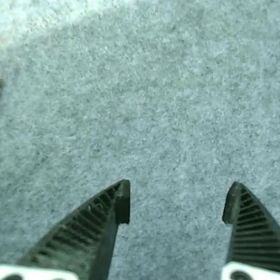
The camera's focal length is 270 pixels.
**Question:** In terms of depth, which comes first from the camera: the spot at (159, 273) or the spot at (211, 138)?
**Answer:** the spot at (159, 273)

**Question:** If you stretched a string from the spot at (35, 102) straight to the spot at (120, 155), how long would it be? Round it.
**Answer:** 6 cm

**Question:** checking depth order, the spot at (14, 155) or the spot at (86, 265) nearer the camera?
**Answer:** the spot at (86, 265)

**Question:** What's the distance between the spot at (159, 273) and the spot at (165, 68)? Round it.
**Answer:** 12 cm

